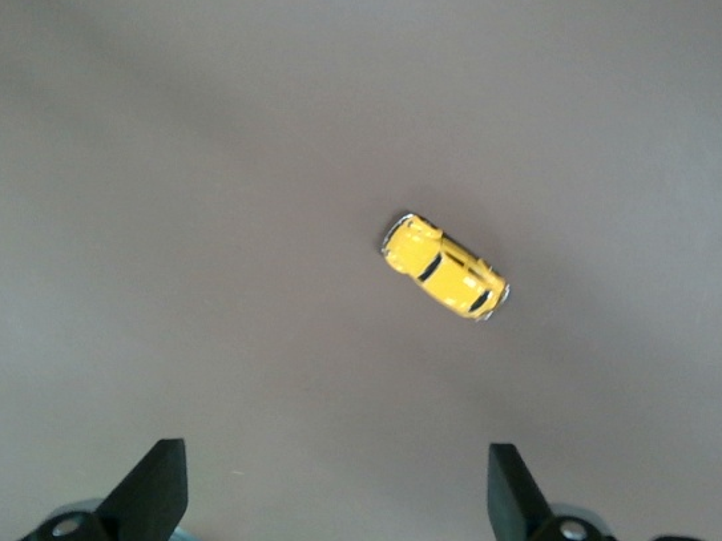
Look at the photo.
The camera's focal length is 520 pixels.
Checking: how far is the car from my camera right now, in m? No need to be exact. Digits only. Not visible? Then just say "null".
0.41

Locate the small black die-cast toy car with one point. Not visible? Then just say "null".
null

